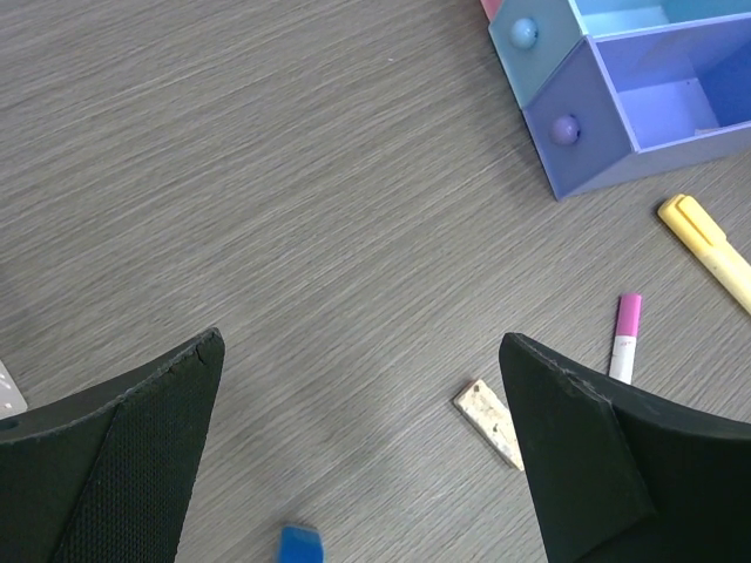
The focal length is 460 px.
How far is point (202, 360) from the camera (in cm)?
13.1
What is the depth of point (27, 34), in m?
0.285
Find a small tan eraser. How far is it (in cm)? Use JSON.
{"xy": [478, 404], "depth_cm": 26.5}
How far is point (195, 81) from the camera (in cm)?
29.7
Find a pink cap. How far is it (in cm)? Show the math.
Position in the image: (629, 310)
Endpoints: (626, 336), (631, 294)
Size in the image = √((631 − 626)² + (336 − 294)²) = 42 px
Physical size ≈ 2.9 cm
Depth = focal length × physical size ÷ size in the image = 460 × 2.9 ÷ 42 = 31.8 cm
